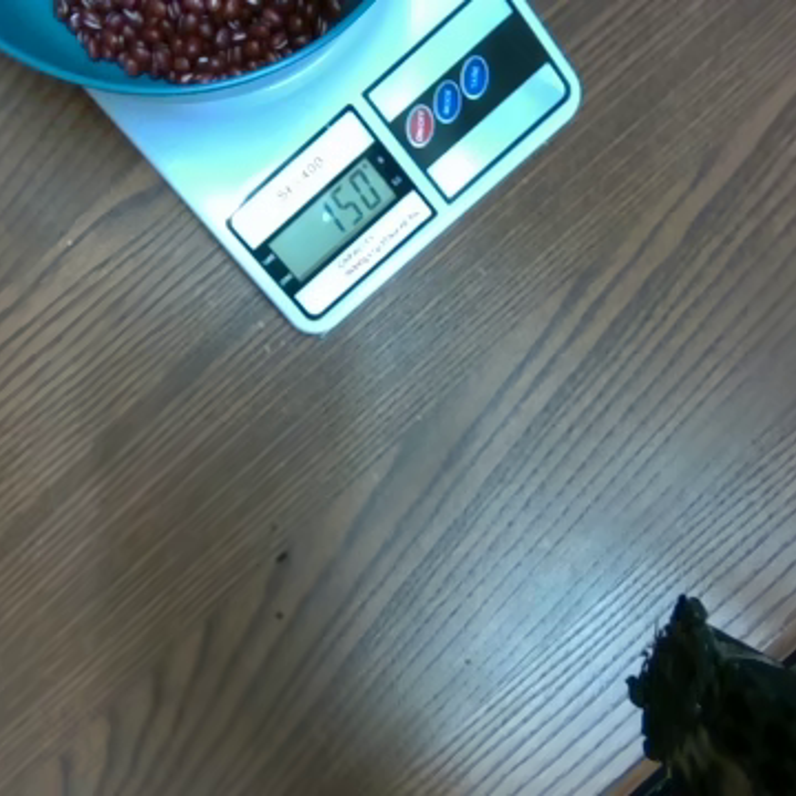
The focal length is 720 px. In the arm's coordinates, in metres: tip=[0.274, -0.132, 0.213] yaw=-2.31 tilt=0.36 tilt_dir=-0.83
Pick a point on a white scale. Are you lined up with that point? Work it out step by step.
White scale: at (334, 158)
Spot straight below the gripper: (306, 426)
Offset right in the image ≈ 0.010 m
Offset up in the image ≈ 0.111 m
Image right, in the arm's axes = (cos(yaw), sin(yaw)) = (cos(-2.31), sin(-2.31)) = (-0.674, -0.739)
Image up, in the arm's axes = (-sin(yaw), cos(yaw)) = (0.739, -0.674)
Move = offset right × image right + offset up × image up = 0.010 × (-0.674, -0.739) + 0.111 × (0.739, -0.674) = (0.075, -0.082) m
Goal = tip + move = (0.274, -0.132) + (0.075, -0.082) = (0.349, -0.214) m
Distance to move = √(0.075² + (-0.082)²) = 0.111 m
Lined up (within 0.02 m)? 0.111 ≥ 0.02, so no
